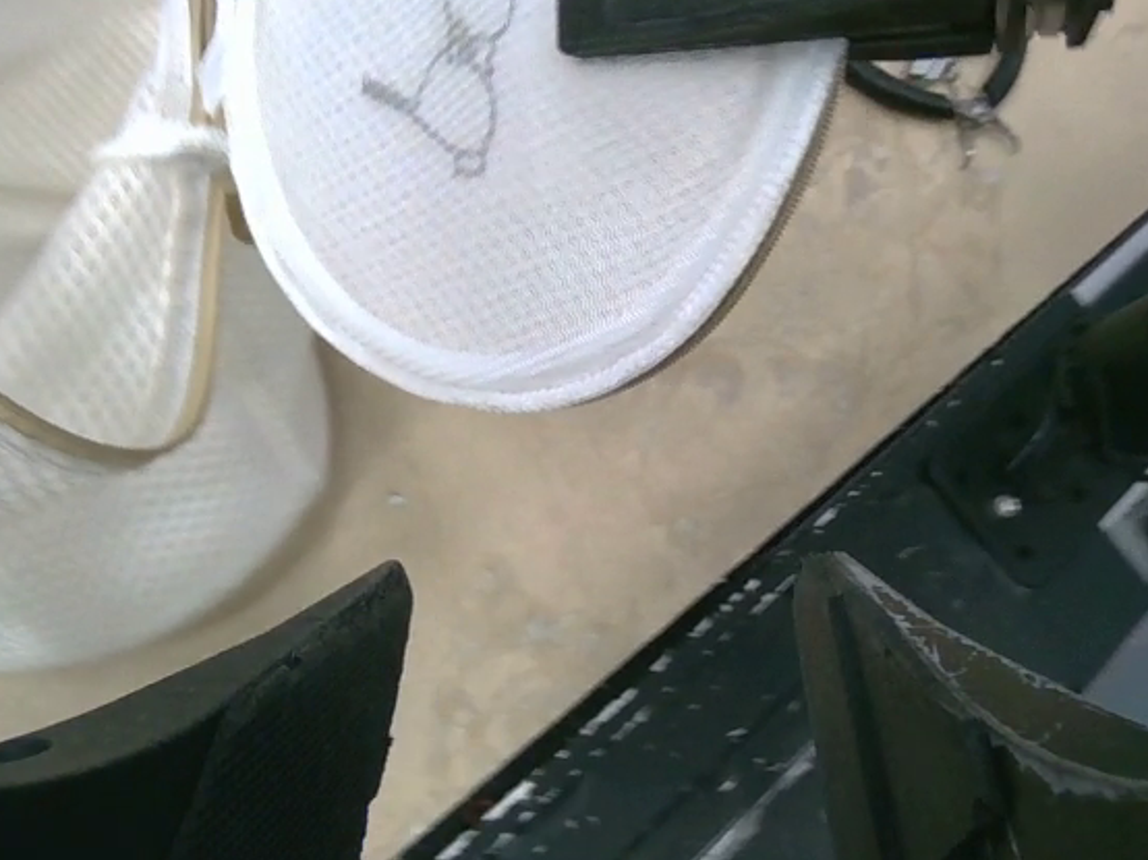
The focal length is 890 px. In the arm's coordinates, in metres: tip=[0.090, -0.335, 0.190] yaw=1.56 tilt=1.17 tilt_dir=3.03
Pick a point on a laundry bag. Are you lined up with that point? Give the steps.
Laundry bag: pixel (141, 349)
Spot straight below the gripper: (519, 656)
Offset right in the image ≈ -0.113 m
Offset up in the image ≈ 0.072 m
Image right, in the arm's axes = (cos(yaw), sin(yaw)) = (cos(1.56), sin(1.56)) = (0.011, 1.000)
Image up, in the arm's axes = (-sin(yaw), cos(yaw)) = (-1.000, 0.011)
Move = offset right × image right + offset up × image up = -0.113 × (0.011, 1.000) + 0.072 × (-1.000, 0.011) = (-0.073, -0.112) m
Goal = tip + move = (0.090, -0.335) + (-0.073, -0.112) = (0.017, -0.447) m
Distance to move = √((-0.073)² + (-0.112)²) = 0.134 m
Lined up (within 0.02 m)? 0.134 ≥ 0.02, so no
